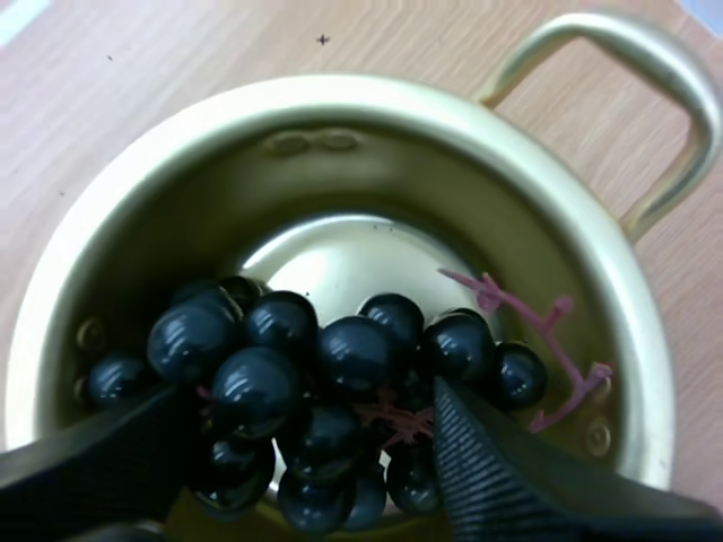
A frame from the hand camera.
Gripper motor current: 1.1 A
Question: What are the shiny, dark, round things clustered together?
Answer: Dark grapes

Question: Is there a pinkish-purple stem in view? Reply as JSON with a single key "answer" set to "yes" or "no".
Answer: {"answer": "yes"}

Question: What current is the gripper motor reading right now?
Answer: 1.1 A

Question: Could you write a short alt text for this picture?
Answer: A gripper reaches into a gold-toned metal pot holding a bunch of dark grapes.

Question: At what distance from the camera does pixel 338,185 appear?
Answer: 6.1 inches

